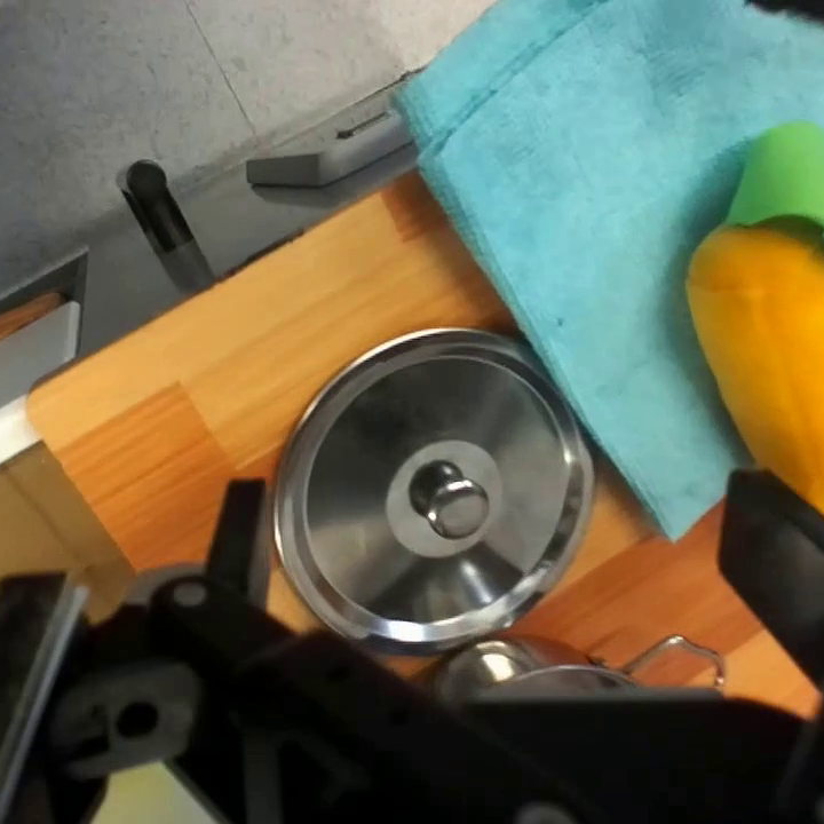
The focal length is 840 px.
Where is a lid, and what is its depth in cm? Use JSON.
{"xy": [435, 461], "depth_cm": 23.9}
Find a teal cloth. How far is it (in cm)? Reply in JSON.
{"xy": [593, 104], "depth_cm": 20.5}
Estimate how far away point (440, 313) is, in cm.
23.2
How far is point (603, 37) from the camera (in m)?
0.197
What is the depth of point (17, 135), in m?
0.717
